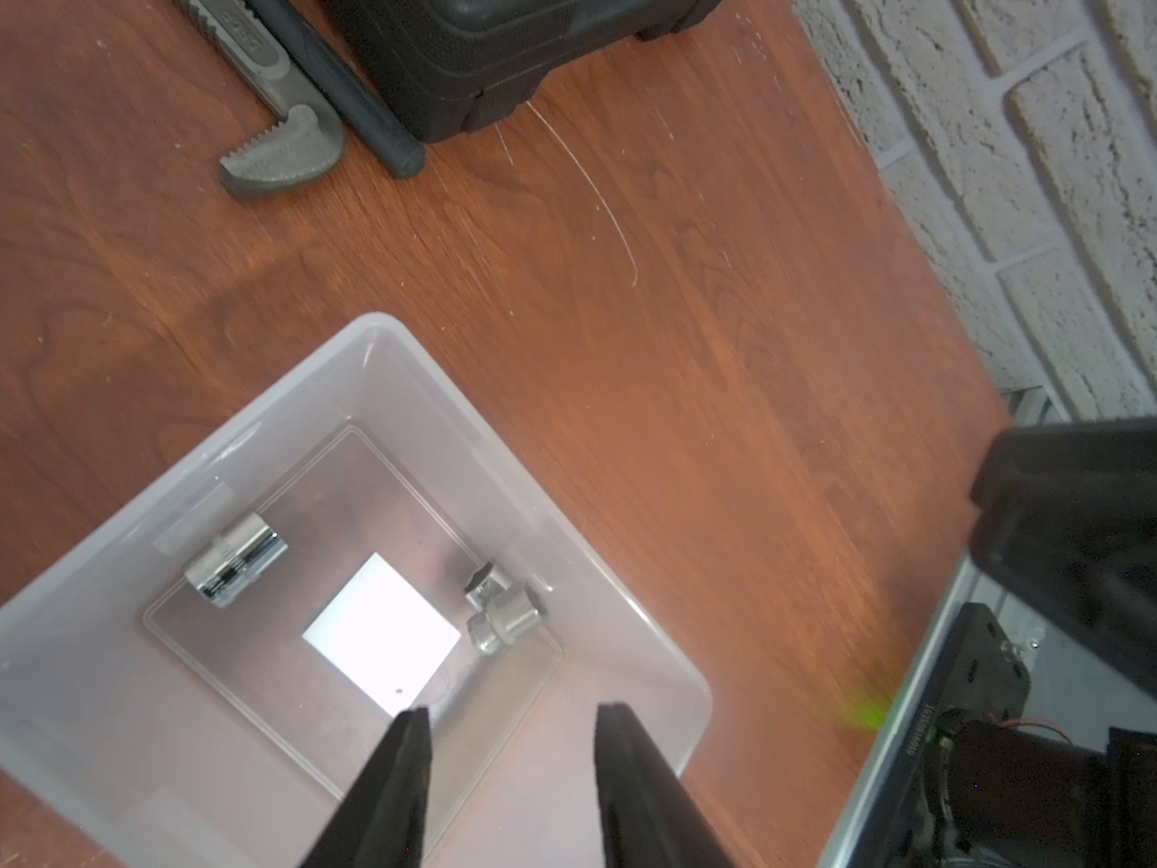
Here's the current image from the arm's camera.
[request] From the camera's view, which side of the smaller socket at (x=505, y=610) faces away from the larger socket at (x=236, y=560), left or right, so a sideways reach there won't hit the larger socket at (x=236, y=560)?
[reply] right
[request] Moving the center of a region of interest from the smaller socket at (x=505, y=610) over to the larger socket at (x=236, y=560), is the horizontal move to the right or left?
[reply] left
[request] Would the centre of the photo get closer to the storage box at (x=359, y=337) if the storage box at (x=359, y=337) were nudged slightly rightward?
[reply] yes
